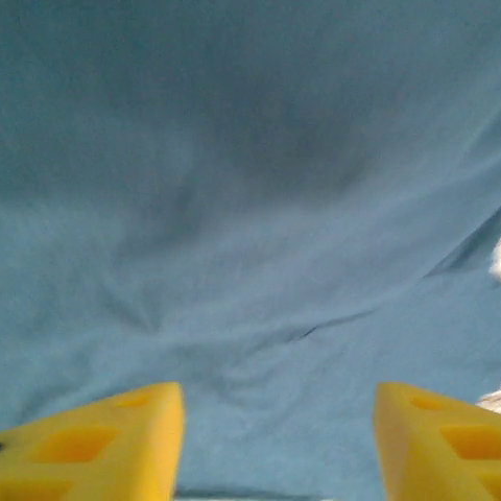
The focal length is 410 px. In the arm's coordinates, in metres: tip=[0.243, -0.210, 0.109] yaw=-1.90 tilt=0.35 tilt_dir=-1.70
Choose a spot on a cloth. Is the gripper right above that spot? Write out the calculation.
Cloth: pixel (248, 203)
Spot straight below the gripper: (206, 266)
Error right in the image ≈ 0.018 m
Error up in the image ≈ 0.026 m
Image right, in the arm's axes = (cos(yaw), sin(yaw)) = (cos(-1.90), sin(-1.90)) = (-0.323, -0.946)
Image up, in the arm's axes = (-sin(yaw), cos(yaw)) = (0.946, -0.323)
Move = error right × image right + error up × image up = 0.018 × (-0.323, -0.946) + 0.026 × (0.946, -0.323) = (0.019, -0.025) m
Target = tip + move = (0.243, -0.210) + (0.019, -0.025) = (0.262, -0.235) m
Distance to move = √(0.019² + (-0.025)²) = 0.031 m
Lined up (within 0.02 m)? 0.031 ≥ 0.02, so no
